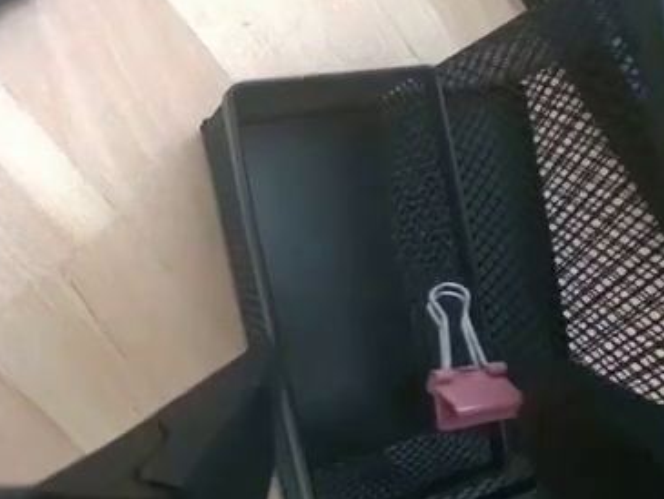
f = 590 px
Quick one: fingertip distance to the pink binder clip at (472,390) in inches? Reply in plain English.
0.7 inches in a straight line.
